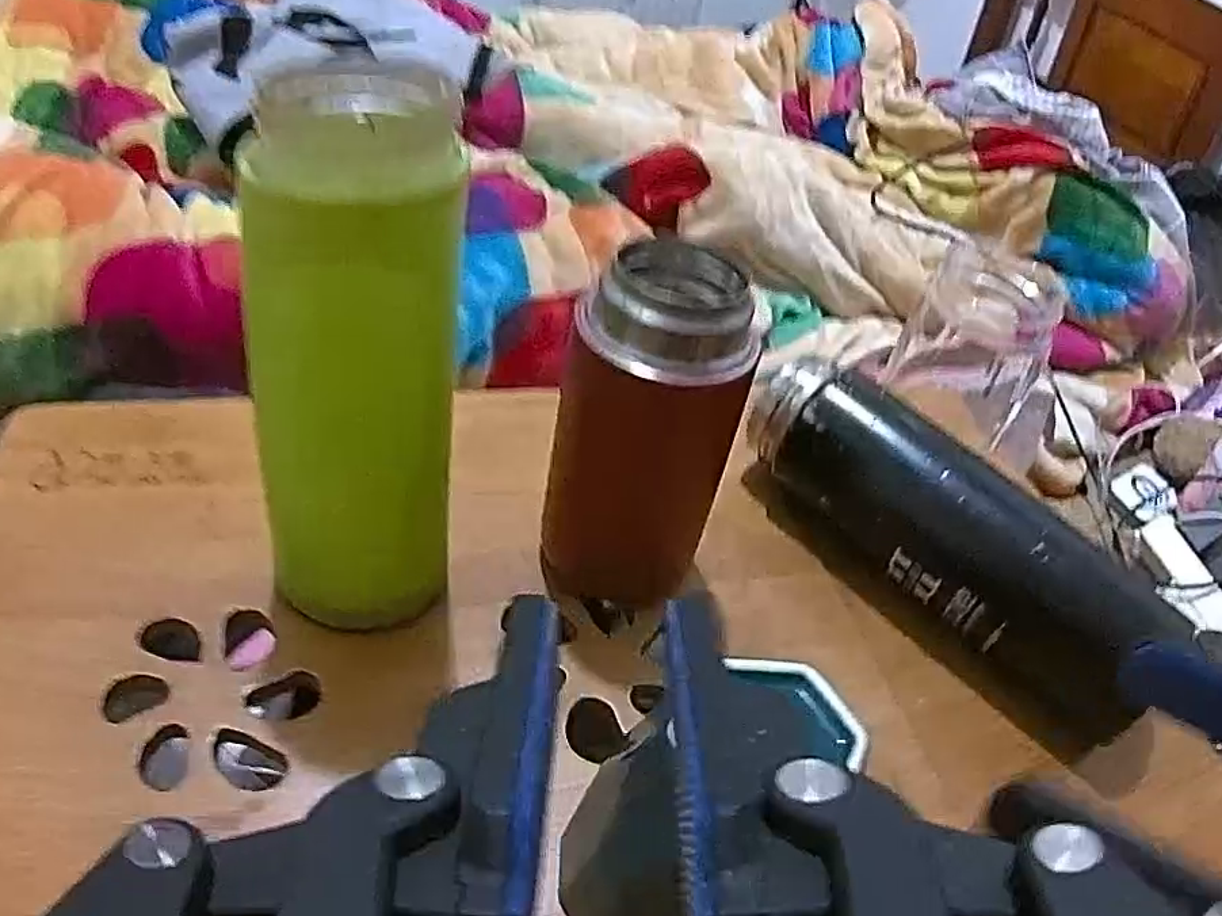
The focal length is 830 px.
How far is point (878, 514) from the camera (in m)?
0.33
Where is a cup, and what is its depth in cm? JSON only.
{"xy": [630, 873], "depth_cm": 18.0}
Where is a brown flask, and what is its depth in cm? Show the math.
Pixel: (656, 431)
Edge pixels: (557, 410), (728, 462)
Span in pixels = sqrt((728 - 557)^2 + (462 - 410)^2) = 179 px
Real span ≈ 5.9 cm
Distance from the camera = focal length * real span / span in pixels = 830 * 5.9 / 179 = 27.4 cm
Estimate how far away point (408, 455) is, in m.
0.24
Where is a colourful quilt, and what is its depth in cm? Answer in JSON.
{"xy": [80, 187], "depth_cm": 48.2}
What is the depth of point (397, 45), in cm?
77.9
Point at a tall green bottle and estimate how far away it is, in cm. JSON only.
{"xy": [351, 377], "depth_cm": 21.5}
